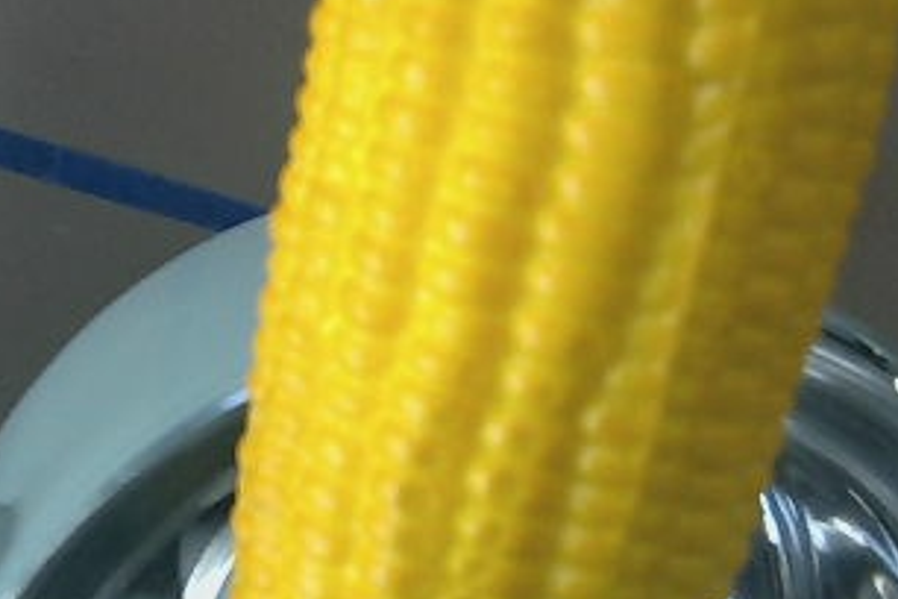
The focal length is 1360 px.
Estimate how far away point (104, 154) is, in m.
0.352
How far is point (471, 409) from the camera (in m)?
0.110
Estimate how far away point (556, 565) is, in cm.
11.4
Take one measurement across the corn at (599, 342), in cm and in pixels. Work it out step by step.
Real size ≈ 4.6 cm
Edges: (271, 277), (795, 382)
Size in the image = √((795 − 271)² + (382 − 277)²) = 534 px
